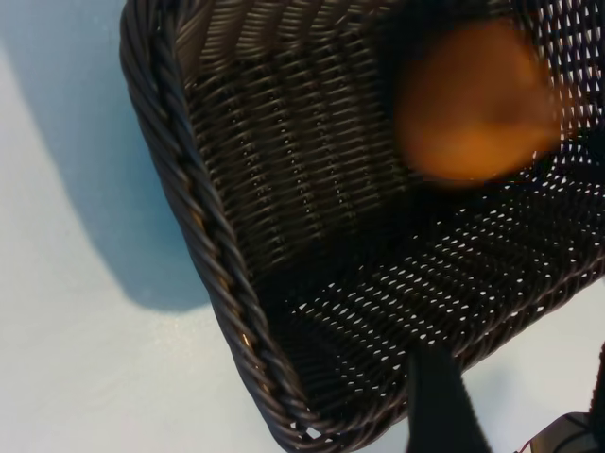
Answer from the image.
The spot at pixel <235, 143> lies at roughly 9.8 in from the camera.
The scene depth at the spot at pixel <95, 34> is 8.6 in.
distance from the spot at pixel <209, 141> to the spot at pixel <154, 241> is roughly 2.3 in
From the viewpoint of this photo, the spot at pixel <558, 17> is 13.3 in away.
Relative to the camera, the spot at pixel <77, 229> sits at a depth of 9.1 in.
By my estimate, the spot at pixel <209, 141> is 9.5 in from the camera.
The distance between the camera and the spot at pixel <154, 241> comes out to 9.9 in.
